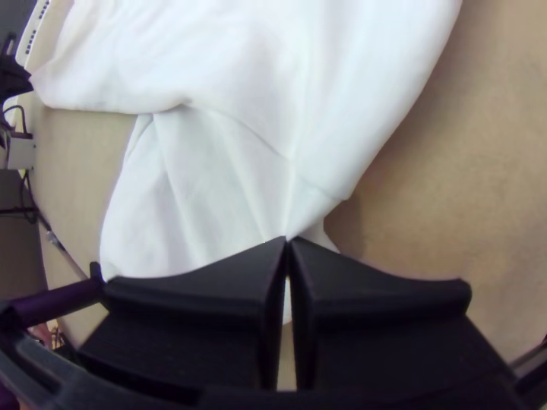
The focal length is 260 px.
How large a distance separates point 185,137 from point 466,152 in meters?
0.165

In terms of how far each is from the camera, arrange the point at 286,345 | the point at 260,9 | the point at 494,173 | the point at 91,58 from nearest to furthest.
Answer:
the point at 494,173 → the point at 260,9 → the point at 286,345 → the point at 91,58

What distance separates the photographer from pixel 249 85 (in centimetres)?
13.7

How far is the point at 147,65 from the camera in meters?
0.167

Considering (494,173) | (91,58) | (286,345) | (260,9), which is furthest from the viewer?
(91,58)

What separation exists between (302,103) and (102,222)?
22.1 cm

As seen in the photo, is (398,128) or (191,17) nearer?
(398,128)

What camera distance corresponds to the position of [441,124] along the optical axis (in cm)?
10.8

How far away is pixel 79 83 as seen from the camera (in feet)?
0.708

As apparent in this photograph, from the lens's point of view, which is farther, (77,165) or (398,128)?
(77,165)

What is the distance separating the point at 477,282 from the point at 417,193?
2.57 inches

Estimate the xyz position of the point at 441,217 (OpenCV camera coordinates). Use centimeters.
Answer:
(8.5, 0.9, 11.3)

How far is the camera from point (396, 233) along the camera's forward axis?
12.4 centimetres

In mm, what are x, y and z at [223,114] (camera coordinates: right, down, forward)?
(-30, -53, 145)

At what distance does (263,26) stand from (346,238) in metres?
0.135

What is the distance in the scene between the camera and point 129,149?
0.611 ft

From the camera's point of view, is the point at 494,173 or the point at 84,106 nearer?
the point at 494,173

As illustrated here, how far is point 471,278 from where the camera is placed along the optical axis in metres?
0.109

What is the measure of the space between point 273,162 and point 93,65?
0.245 meters

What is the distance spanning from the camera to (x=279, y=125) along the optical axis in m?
0.136

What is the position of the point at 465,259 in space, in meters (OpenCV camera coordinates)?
(0.101, 0.033, 0.110)

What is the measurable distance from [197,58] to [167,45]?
0.039 metres

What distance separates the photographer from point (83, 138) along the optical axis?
0.746 ft
